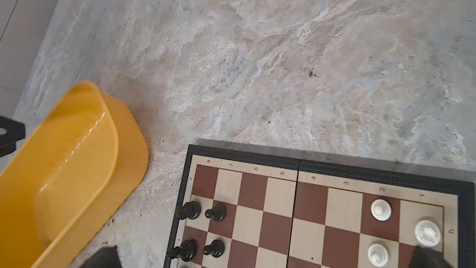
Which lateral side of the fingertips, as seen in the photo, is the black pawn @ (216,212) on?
left
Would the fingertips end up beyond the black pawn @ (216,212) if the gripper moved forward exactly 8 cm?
no
